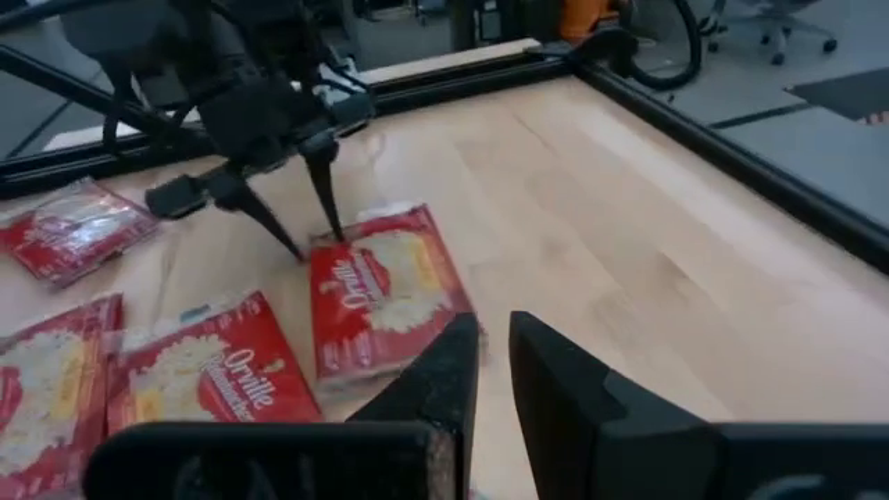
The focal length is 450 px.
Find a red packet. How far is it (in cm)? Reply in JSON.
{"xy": [214, 372], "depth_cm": 27.4}
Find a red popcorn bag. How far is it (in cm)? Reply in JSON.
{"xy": [78, 228], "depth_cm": 41.8}
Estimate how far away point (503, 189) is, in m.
0.415
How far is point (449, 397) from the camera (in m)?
0.064
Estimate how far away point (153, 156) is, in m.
0.519
